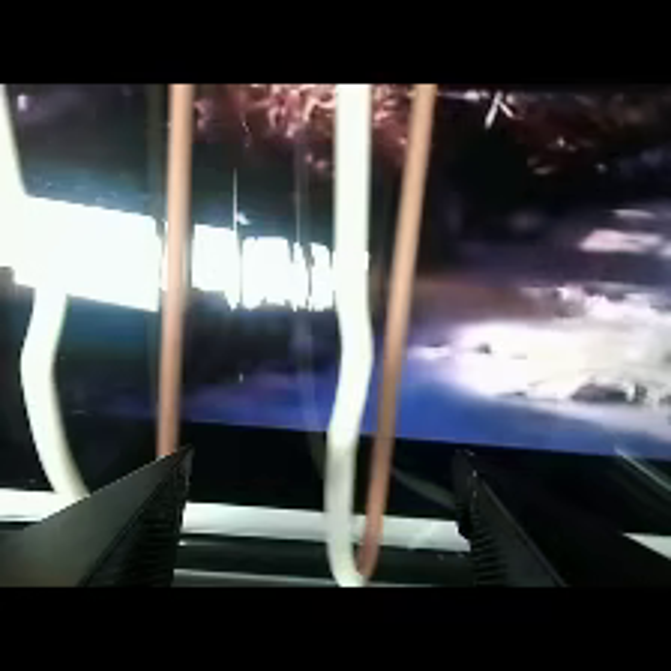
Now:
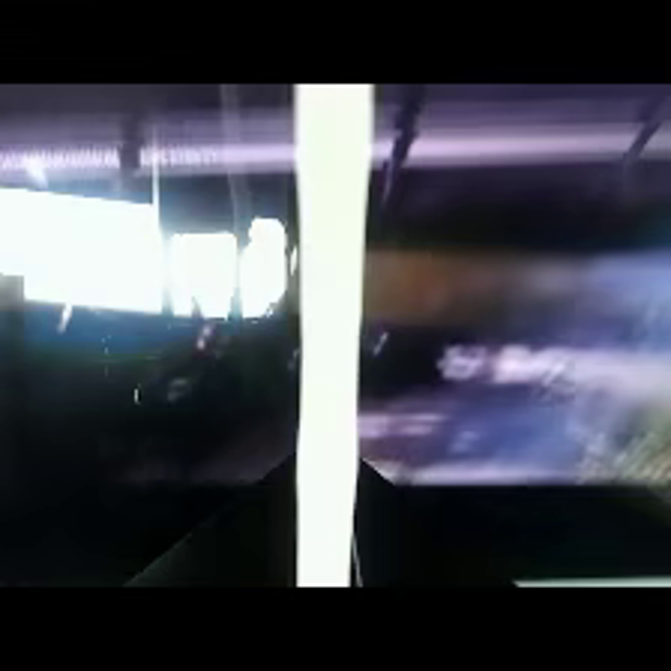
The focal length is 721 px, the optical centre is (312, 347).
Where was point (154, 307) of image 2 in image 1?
[302, 304]
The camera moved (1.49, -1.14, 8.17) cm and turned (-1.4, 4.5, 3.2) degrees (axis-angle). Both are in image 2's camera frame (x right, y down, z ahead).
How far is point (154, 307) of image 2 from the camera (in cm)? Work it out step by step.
Same point in image 1: (302, 304)
Lens distortion: small
Without the rotation = (302, 304) rotated by (1.4, -4.5, -3.2) degrees = (242, 288)
Parallax in x = 242 - 154 = 88 px
Pixels from centre = 242 - 312 = -70 px
Depth = (focal length * move right - pixels from centre * move ahead) / parallax = (721 * 1.49 - (-70) * 8.17) / 88 = (1074.29 - (-571.9)) / 88 = 1646.19 / 88 = 18.7 cm
